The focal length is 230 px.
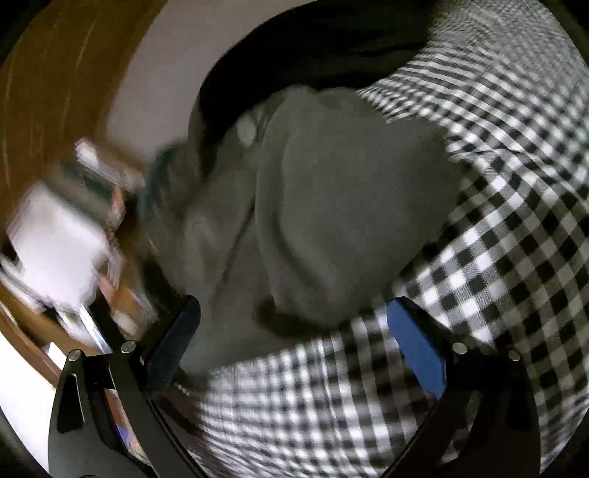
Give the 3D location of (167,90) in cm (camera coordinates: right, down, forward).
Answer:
(-64.4, -76.5, 84.0)

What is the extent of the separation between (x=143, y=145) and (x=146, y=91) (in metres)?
0.350

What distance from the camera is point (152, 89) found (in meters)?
0.813

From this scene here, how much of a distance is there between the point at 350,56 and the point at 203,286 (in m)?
0.343

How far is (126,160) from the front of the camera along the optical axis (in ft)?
3.578

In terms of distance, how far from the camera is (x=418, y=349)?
71 millimetres

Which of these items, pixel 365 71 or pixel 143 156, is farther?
pixel 143 156

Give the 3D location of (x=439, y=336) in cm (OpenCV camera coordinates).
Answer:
(5.3, 3.6, 6.6)

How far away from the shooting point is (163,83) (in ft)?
2.640

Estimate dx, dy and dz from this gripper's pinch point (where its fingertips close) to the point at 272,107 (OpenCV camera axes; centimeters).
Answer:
(-4.4, -29.9, 26.4)

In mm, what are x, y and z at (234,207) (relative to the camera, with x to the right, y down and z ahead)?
(-68, -38, 254)

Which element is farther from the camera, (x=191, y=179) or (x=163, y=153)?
(x=163, y=153)

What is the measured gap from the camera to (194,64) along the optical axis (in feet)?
2.532

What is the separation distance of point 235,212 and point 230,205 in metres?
0.019

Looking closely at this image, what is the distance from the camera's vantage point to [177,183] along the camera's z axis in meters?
0.513

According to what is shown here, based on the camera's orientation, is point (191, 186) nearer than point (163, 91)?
Yes

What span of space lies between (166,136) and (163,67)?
0.412 metres

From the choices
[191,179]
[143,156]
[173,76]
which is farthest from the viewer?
[143,156]

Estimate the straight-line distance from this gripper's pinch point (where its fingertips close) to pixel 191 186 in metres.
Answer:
0.473

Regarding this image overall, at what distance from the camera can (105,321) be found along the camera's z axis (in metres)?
0.143

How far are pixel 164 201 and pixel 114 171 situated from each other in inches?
41.38

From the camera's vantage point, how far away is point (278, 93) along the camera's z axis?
0.381m

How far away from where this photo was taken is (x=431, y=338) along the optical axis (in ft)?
0.216

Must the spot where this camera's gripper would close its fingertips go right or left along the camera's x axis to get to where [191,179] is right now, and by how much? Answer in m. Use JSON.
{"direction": "left", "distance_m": 0.242}

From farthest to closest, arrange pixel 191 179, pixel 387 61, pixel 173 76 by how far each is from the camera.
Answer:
pixel 173 76 → pixel 191 179 → pixel 387 61

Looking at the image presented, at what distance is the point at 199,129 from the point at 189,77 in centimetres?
75.7
